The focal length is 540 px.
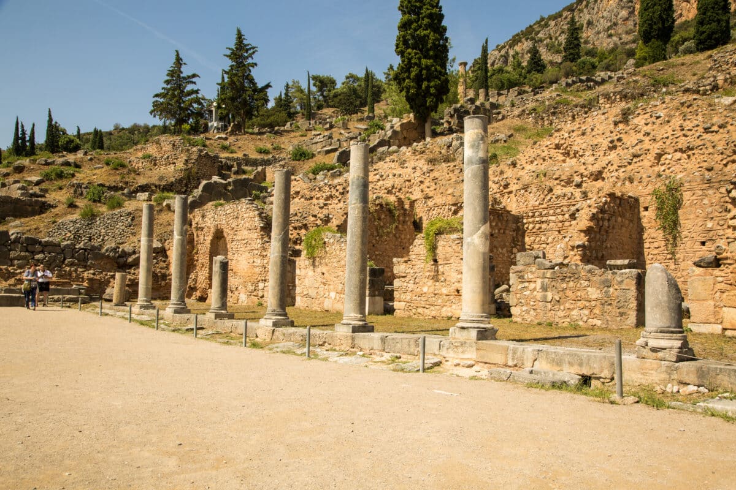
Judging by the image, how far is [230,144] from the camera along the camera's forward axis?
55.7 metres

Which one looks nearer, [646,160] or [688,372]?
[688,372]

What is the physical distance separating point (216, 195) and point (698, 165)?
26.0 metres

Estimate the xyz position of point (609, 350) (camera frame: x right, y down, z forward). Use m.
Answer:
(3.99, 1.74, 8.98)

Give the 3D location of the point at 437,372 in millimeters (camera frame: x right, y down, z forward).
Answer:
(1198, 2189, 9352)

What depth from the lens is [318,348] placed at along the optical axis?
39.6ft

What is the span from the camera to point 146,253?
884 inches

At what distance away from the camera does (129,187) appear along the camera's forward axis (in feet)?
129

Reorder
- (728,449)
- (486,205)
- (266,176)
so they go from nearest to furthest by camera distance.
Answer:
(728,449) < (486,205) < (266,176)

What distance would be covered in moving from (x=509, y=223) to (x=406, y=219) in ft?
19.9

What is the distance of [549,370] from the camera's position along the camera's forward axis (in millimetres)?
8188

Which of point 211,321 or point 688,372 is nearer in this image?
point 688,372

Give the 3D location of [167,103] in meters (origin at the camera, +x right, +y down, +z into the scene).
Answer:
(-22.07, -15.53, 59.72)

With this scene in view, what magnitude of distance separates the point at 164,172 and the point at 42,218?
11.1 metres

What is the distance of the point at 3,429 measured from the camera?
5.31m

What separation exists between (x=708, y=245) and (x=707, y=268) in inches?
168

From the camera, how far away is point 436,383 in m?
8.20

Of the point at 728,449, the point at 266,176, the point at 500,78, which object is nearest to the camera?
the point at 728,449

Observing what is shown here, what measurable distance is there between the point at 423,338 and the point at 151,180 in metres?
36.6

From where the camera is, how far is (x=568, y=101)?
37.7 metres

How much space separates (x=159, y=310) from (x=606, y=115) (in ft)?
65.4

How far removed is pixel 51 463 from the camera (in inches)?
174
